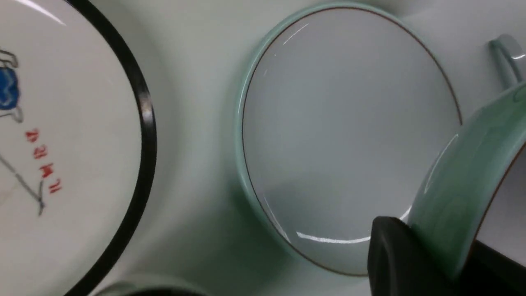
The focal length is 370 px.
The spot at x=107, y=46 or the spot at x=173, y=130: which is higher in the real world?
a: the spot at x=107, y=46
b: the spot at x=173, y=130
a
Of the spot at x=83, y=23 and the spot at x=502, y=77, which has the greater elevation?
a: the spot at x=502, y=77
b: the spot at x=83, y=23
b
